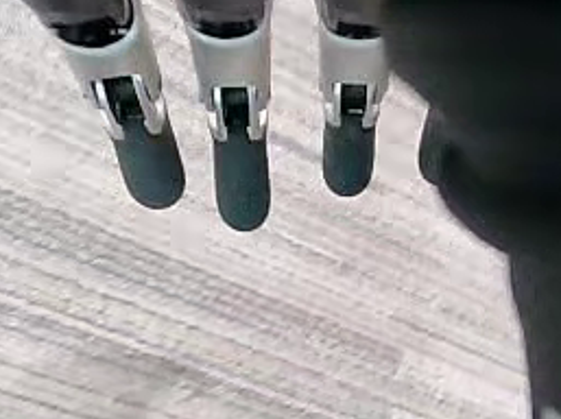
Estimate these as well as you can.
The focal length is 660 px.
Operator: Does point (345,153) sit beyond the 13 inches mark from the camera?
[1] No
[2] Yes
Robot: 1
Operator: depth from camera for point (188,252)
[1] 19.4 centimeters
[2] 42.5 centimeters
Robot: 2
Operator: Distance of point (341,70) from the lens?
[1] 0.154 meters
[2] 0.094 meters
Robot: 1
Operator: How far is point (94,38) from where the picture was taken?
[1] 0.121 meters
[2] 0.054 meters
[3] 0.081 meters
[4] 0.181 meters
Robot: 1
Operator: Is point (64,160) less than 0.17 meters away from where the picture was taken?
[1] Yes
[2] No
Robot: 2
